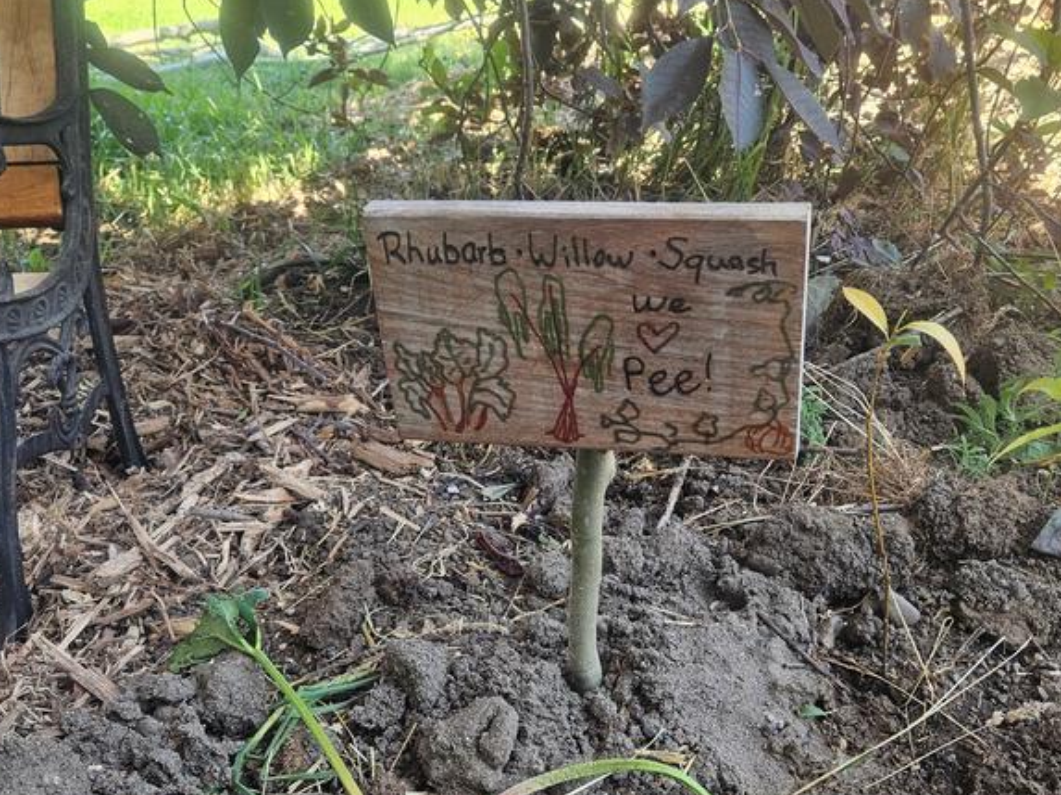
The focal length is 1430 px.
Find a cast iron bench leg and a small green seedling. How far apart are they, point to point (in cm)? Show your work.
Cast iron bench leg: pixel (4, 493), depth ~ 155.5 cm
Small green seedling: pixel (880, 364), depth ~ 141.2 cm
Offset in the image plane ~ 92.6 cm
Depth offset = 155.5 - 141.2 = 14.3 cm
Total distance = sqrt(offset in the image plane**2 + depth offset**2) = sqrt(92.6**2 + 14.3**2) = 93.7 cm
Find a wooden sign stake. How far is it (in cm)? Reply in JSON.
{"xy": [595, 338], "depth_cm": 115.6}
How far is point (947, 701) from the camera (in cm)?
146.3
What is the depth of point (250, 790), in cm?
135.1
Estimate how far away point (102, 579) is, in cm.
165.8
